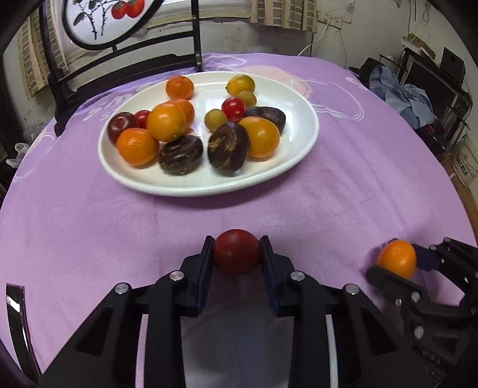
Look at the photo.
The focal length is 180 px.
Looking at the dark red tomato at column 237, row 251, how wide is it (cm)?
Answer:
2.8cm.
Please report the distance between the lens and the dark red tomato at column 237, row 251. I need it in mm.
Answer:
99mm.
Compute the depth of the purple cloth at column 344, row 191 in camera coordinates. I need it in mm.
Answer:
162mm.
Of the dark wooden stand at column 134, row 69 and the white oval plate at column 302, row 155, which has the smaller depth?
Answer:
The white oval plate.
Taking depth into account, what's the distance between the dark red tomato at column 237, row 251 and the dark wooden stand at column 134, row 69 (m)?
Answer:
0.406m.
